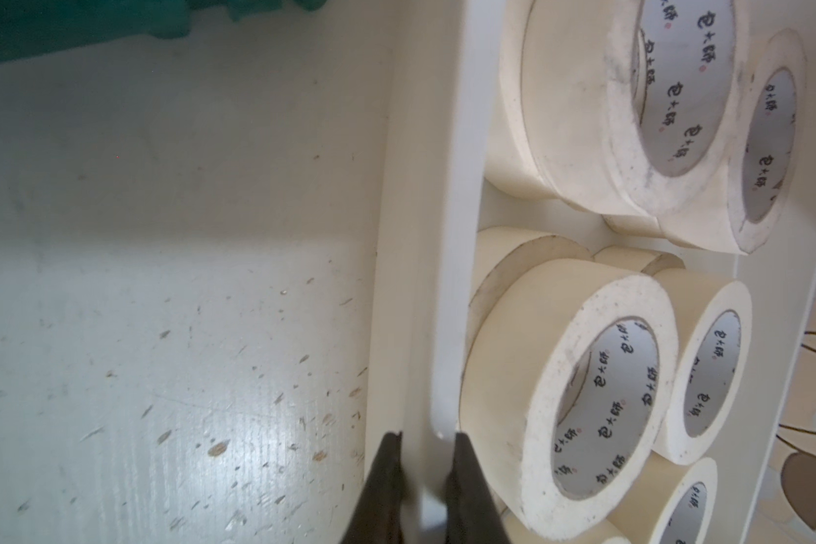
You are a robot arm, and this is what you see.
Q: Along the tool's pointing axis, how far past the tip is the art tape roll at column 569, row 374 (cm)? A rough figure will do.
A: 3 cm
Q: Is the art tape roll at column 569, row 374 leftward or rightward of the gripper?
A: right
